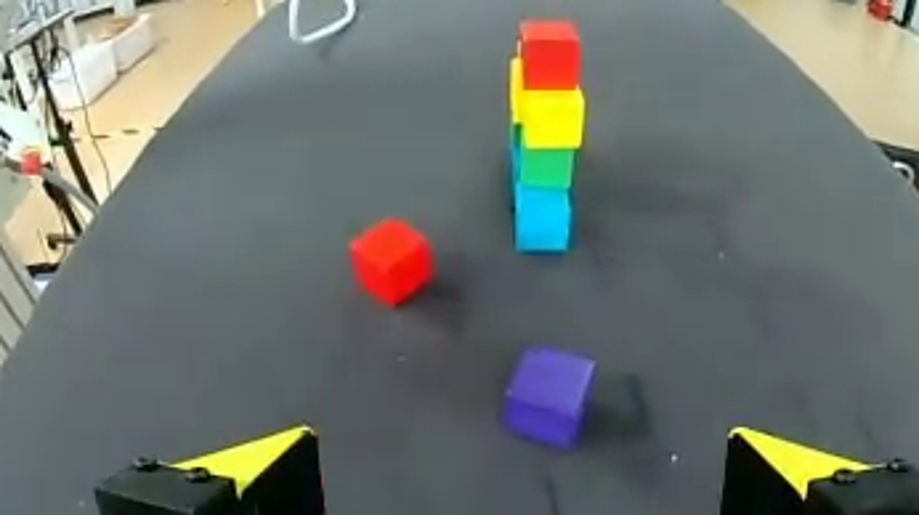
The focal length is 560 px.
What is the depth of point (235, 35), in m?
2.856
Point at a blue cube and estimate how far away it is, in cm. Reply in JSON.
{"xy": [540, 208], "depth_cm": 31.8}
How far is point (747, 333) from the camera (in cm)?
28.2
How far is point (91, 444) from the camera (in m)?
0.201
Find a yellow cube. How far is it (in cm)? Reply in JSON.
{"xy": [553, 115], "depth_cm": 29.4}
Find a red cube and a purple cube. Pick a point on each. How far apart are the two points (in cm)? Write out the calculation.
Red cube: at (394, 253), depth ≈ 28.2 cm
Purple cube: at (553, 380), depth ≈ 22.4 cm
Gap in the image plane ≈ 9.5 cm
Depth gap = 28.2 - 22.4 = 5.8 cm
Distance = √(gap in the image plane² + depth gap²) = √(9.5² + 5.8²) = 11.1 cm
